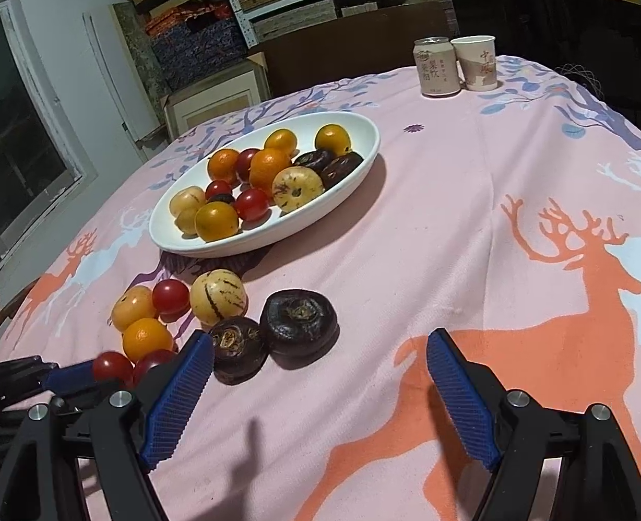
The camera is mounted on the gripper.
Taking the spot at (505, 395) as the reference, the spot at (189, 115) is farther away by 136.3 cm.
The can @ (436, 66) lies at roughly 38.4 cm from the camera.
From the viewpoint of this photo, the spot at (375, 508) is 10.4 cm away.
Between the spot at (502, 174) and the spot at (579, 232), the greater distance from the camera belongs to the spot at (502, 174).
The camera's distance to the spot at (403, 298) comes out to 18.0 cm.
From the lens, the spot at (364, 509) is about 10.5 cm away.
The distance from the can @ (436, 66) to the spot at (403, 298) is 38.4 cm.
